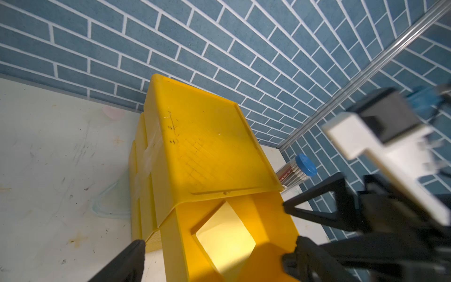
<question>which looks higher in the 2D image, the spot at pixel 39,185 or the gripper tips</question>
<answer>The spot at pixel 39,185.</answer>
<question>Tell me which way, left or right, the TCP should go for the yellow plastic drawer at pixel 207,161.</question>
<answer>Left.</answer>
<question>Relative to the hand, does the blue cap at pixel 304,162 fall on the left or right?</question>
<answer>Right.</answer>
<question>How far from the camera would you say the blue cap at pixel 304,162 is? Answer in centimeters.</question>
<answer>43.0 centimetres.</answer>
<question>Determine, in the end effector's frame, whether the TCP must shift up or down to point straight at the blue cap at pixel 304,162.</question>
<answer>Down.</answer>
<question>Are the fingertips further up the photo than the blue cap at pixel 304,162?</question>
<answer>No.</answer>
